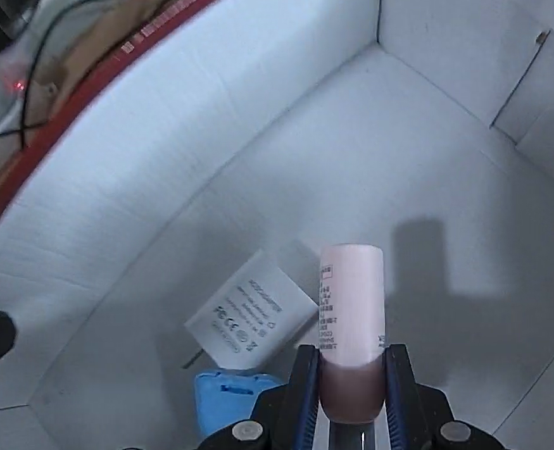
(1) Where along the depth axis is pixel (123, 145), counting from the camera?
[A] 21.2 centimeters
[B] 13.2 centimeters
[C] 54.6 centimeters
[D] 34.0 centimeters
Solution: B
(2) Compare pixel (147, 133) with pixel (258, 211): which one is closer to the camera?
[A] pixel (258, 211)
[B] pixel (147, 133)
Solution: B
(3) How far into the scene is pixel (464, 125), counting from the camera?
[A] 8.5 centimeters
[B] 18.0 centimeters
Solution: B
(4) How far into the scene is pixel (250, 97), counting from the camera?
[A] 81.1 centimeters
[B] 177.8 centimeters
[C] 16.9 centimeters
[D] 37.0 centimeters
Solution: C
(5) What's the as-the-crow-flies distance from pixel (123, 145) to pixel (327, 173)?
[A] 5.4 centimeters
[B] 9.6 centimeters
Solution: B
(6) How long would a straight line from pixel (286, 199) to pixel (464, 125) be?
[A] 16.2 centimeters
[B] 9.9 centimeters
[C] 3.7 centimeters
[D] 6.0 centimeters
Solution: B
